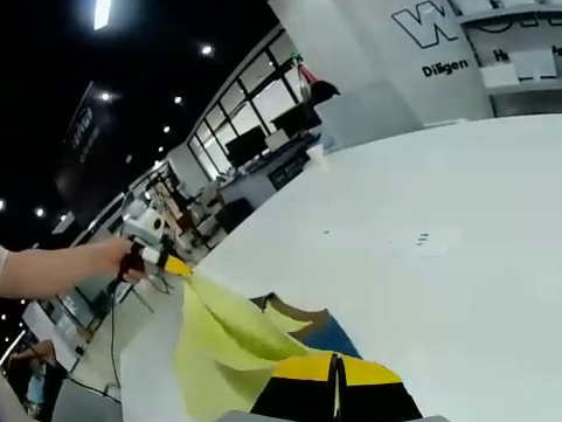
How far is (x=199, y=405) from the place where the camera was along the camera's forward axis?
243 mm

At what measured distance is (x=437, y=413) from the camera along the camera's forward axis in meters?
0.111

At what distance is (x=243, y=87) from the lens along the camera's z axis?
14.173ft

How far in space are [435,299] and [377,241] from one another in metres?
0.156

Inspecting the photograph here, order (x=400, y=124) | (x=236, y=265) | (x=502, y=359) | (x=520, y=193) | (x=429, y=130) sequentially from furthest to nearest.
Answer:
(x=400, y=124), (x=429, y=130), (x=236, y=265), (x=520, y=193), (x=502, y=359)

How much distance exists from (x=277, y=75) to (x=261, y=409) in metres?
4.326

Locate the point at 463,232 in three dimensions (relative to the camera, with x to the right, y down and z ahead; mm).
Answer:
(235, 22, 258)

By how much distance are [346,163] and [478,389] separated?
2.648 feet

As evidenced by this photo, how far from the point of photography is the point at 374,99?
1.110 meters

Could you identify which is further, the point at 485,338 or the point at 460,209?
the point at 460,209

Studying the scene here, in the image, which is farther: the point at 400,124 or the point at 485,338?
the point at 400,124

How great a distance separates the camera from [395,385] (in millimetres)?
62

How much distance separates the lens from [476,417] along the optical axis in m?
0.086

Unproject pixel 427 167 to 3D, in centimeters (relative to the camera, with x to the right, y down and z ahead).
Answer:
(31.5, -10.5, 47.3)

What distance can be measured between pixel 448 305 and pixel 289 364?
7.72 inches

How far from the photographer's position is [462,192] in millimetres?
329

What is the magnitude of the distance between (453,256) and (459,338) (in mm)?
114

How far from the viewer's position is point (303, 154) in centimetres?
251.5

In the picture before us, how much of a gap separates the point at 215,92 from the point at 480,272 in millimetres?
5525

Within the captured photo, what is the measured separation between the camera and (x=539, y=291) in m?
0.124

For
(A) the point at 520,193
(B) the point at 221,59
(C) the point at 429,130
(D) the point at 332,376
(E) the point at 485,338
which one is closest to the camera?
(D) the point at 332,376

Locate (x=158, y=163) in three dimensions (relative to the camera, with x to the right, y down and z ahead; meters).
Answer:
(-3.384, -1.363, 6.097)

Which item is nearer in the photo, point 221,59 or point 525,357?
point 525,357
